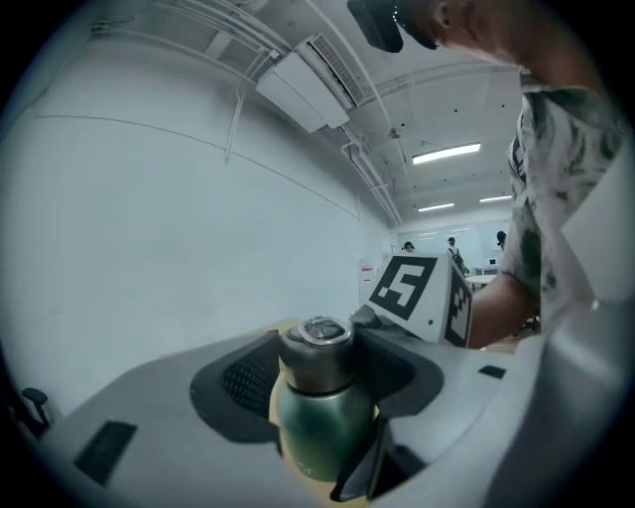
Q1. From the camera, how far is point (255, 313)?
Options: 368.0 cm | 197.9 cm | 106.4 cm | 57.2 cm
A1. 106.4 cm

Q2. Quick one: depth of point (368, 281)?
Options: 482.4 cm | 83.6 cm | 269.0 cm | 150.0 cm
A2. 269.0 cm

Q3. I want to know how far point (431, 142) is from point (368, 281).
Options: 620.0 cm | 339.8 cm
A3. 339.8 cm

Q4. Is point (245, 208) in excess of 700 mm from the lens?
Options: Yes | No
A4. Yes

